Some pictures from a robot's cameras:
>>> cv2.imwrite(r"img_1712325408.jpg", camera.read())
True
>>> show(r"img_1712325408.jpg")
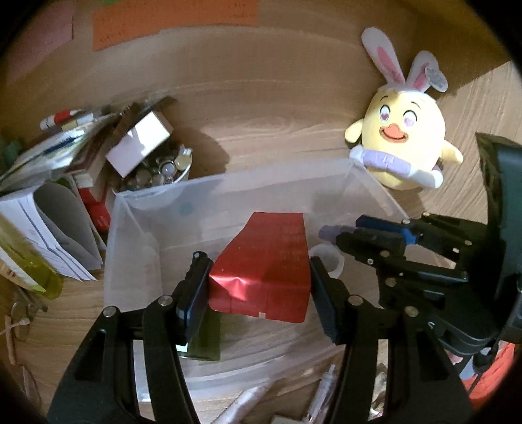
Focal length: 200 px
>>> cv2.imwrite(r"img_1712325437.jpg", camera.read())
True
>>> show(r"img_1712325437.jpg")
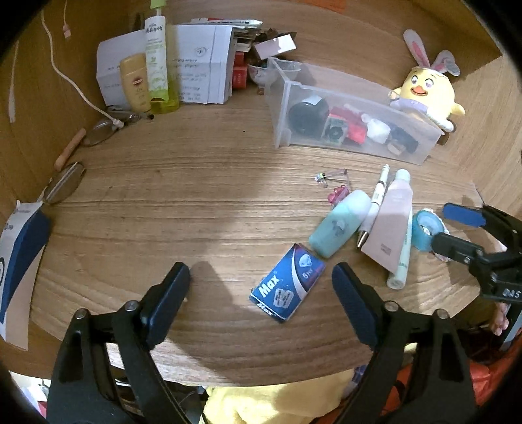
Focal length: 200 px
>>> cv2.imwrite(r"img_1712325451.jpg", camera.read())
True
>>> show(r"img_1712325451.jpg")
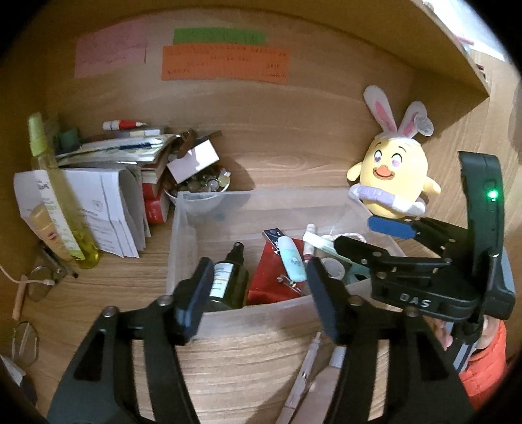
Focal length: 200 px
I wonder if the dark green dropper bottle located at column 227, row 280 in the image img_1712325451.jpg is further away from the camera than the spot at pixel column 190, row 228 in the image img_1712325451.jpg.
No
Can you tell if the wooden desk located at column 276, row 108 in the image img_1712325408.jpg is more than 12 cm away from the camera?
Yes
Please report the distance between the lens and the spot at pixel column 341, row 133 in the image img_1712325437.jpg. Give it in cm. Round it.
21
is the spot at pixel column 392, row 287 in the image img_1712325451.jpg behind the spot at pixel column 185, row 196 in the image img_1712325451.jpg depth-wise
No
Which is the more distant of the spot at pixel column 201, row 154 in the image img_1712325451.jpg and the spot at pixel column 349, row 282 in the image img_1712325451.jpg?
spot at pixel column 201, row 154 in the image img_1712325451.jpg
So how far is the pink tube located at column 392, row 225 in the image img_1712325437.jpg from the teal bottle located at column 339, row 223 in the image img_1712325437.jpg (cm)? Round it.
5
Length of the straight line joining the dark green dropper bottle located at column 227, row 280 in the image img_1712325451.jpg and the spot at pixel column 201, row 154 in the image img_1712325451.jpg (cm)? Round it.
18
